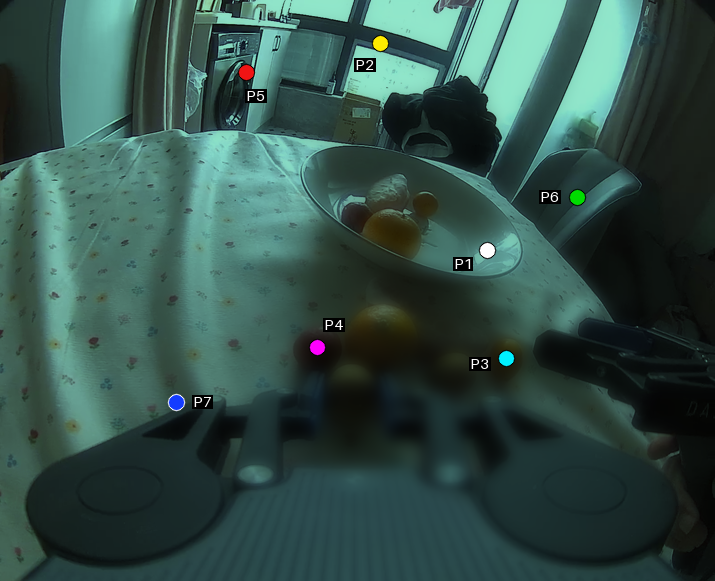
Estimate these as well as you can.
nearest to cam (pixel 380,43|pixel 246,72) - Pixel 246,72.
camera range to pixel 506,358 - 20 cm.
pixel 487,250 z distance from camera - 29 cm.
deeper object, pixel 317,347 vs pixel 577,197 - Pixel 577,197.
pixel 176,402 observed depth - 14 cm.
